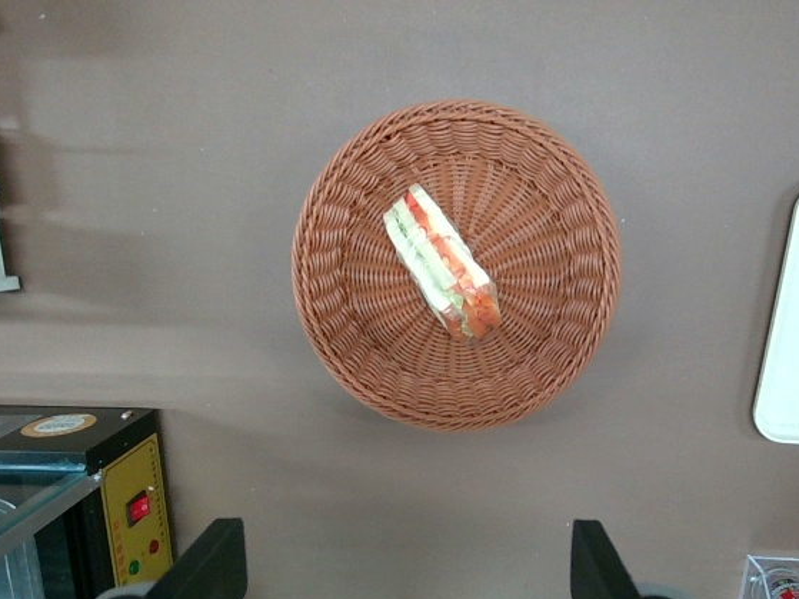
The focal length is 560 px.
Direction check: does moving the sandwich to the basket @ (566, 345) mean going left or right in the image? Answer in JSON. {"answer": "right"}
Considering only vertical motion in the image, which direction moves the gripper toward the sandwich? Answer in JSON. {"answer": "up"}
